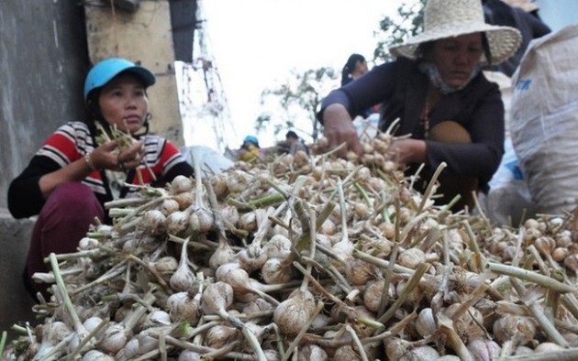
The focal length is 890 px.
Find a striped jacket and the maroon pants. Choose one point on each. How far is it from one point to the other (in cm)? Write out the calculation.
Striped jacket: pixel (96, 180), depth ≈ 289.8 cm
Maroon pants: pixel (61, 227), depth ≈ 256.8 cm
Gap across the image ≈ 13.9 cm
Depth gap = 289.8 - 256.8 = 33.0 cm
Distance = sqrt(gap across the image^2 + depth gap^2) = sqrt(13.9^2 + 33.0^2) = 35.8 cm
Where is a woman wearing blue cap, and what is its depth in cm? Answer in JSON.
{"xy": [93, 164], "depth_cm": 266.6}
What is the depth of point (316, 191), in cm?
221.6
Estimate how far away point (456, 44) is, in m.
3.250
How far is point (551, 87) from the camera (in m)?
3.322
